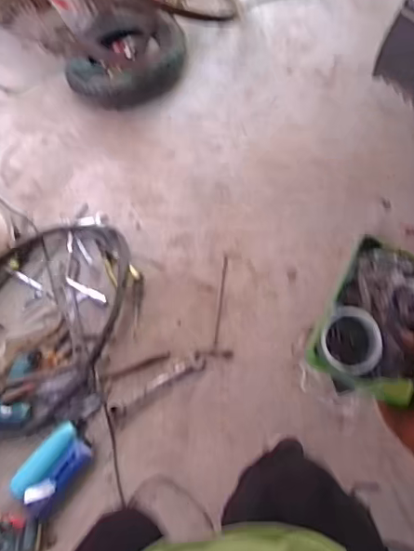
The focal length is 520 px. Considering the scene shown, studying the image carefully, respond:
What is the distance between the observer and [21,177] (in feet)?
5.758

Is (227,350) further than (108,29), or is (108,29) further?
(108,29)

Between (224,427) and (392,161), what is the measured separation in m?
0.925

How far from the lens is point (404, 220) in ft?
5.040

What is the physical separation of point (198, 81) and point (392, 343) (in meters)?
1.429

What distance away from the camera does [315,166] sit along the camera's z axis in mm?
1601

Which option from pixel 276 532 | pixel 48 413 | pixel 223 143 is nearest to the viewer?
pixel 276 532

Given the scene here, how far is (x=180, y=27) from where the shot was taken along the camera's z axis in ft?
5.879

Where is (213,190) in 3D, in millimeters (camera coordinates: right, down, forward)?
(24, -273, 1639)

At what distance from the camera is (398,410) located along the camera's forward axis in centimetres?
52.3

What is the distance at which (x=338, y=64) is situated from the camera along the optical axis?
5.591 feet

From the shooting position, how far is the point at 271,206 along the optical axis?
63.60 inches

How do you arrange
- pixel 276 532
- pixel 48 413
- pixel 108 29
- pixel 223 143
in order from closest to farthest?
pixel 276 532 → pixel 48 413 → pixel 223 143 → pixel 108 29

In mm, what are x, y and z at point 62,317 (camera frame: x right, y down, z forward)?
(-399, 108, 1540)

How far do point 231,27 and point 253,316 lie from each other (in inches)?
41.88

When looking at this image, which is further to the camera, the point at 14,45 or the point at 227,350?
the point at 14,45

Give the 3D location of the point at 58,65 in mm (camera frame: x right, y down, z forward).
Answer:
(-553, -790, 1922)

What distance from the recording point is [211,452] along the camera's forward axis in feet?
4.671

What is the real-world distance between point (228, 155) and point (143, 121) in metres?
0.308

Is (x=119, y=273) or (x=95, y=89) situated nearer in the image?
(x=119, y=273)

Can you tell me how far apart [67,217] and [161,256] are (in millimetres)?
332

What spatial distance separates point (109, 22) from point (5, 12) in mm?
620

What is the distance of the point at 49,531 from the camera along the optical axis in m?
1.407
